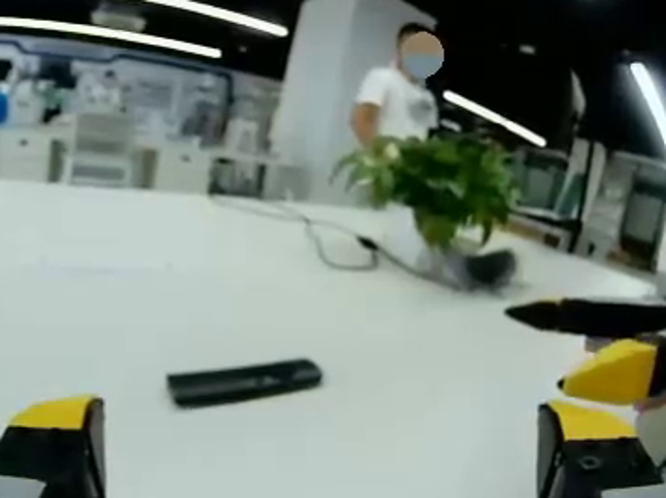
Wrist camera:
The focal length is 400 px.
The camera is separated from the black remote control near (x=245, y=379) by 0.340 m.
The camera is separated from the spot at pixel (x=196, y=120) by 3.570 m.
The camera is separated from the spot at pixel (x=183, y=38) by 3.884 m.
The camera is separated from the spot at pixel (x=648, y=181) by 3.884 m.
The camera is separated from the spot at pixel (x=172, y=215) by 0.865 m.
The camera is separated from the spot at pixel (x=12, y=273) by 0.395 m.
